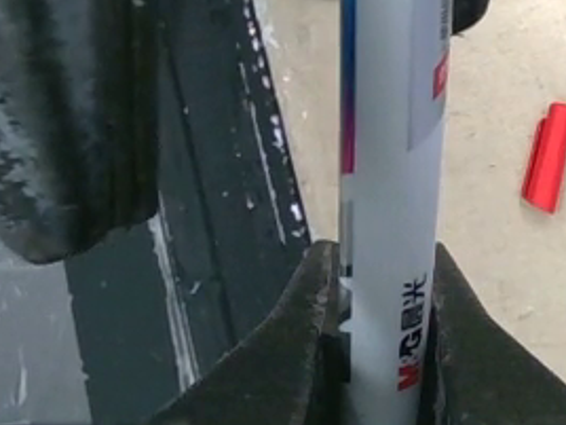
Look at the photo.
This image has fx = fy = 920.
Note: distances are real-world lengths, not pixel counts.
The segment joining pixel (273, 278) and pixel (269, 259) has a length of 0.8 cm.
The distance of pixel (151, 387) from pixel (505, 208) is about 16.6 cm.
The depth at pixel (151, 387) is 39.7 cm.
